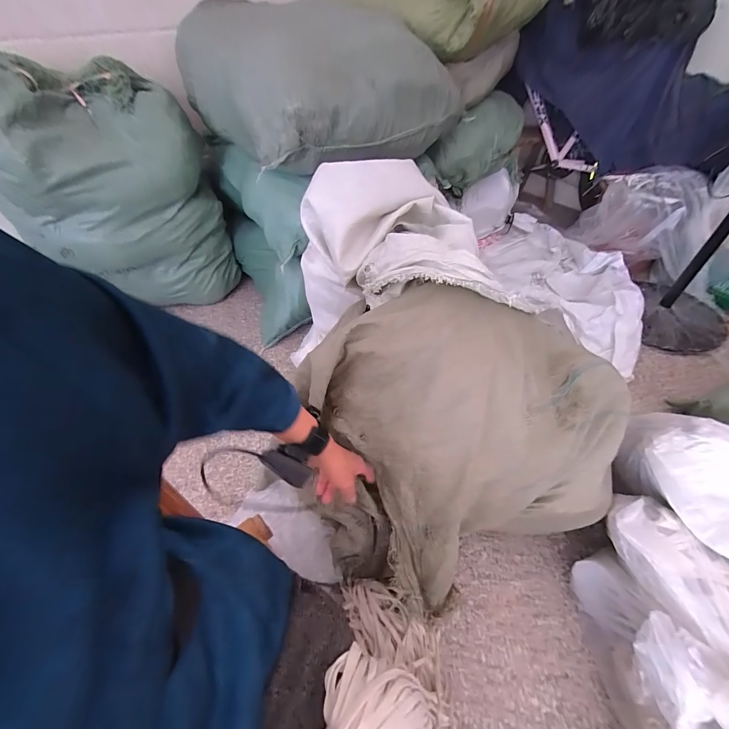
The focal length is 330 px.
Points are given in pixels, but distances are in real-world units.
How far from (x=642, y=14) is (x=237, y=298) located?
180.5 centimetres

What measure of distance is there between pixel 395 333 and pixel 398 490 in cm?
25.0

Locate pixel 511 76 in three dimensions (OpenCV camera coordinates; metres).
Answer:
(0.624, -1.224, 1.414)

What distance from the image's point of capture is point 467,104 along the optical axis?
1.118m

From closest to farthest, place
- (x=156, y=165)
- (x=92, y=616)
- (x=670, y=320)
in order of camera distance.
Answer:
(x=92, y=616), (x=156, y=165), (x=670, y=320)

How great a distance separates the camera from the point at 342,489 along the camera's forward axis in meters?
0.504

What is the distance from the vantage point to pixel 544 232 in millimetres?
1504

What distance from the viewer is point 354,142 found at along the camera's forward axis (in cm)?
90.2

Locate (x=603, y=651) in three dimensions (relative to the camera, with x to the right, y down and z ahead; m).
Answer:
(0.450, 0.540, 0.626)

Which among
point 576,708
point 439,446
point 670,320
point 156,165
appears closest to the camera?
point 439,446

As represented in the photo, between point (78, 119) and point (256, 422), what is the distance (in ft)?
3.754

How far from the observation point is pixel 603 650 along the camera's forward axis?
627 mm

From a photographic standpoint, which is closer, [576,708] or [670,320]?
[576,708]

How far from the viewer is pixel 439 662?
2.007 feet

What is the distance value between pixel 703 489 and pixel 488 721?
536mm

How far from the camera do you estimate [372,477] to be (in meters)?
0.589

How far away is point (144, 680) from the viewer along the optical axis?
0.188 meters

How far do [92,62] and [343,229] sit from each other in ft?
3.319

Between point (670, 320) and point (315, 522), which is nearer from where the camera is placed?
point (315, 522)

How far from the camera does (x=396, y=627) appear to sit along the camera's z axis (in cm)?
62.1

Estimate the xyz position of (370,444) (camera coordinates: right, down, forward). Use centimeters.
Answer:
(1.0, 13.0, 54.3)

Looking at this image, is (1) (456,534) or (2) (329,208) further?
(2) (329,208)

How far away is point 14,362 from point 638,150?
193.5 centimetres
